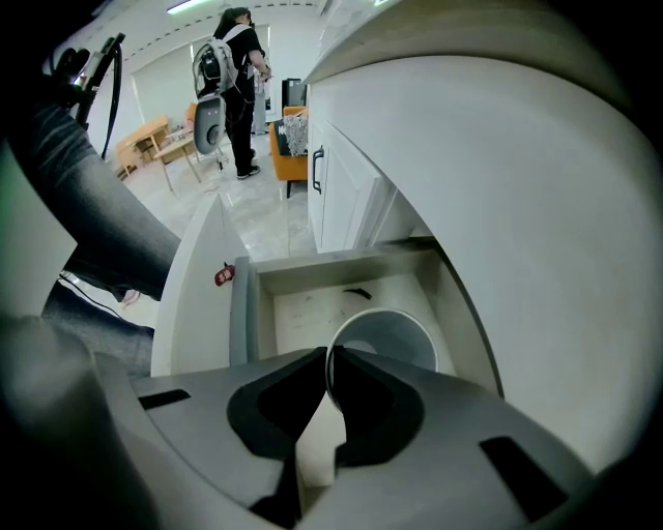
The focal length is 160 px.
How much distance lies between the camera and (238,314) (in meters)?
0.11

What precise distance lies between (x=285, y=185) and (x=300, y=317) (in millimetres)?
1399

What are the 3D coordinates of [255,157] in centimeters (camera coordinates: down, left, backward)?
(-146.5, 96.7, -162.4)

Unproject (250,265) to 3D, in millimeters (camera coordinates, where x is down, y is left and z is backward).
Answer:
(-5, 73, -132)

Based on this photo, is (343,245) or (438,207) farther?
(343,245)

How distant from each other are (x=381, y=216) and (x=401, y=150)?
7.9cm

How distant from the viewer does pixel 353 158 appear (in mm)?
163

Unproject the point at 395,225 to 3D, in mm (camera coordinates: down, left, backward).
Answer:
(-54, -76, -169)

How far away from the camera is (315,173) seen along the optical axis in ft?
1.33

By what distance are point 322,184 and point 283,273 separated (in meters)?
0.33

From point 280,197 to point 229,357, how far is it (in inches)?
51.67

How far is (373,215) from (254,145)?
290.5 cm

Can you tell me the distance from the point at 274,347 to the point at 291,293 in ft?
0.23

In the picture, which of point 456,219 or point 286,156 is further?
point 286,156

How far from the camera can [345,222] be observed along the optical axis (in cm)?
24.4

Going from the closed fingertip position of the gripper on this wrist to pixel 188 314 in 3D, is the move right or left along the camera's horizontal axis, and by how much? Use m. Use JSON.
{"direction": "left", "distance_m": 0.065}

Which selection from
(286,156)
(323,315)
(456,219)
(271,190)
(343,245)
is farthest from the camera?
(271,190)

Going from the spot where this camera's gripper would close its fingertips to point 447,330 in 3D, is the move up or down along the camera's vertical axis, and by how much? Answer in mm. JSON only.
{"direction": "down", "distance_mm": 27}

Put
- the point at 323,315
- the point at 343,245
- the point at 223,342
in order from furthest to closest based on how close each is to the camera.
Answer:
the point at 343,245
the point at 323,315
the point at 223,342

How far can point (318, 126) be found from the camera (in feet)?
1.11

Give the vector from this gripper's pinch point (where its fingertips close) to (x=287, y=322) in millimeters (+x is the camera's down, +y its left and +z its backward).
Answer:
(10, 46, -75)

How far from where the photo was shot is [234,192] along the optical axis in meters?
1.21

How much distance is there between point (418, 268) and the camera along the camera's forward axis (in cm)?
21.2

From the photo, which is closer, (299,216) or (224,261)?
(224,261)

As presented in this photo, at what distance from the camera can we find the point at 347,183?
8.03 inches

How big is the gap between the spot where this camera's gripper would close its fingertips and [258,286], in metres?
0.08

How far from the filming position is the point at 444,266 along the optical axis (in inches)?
6.64
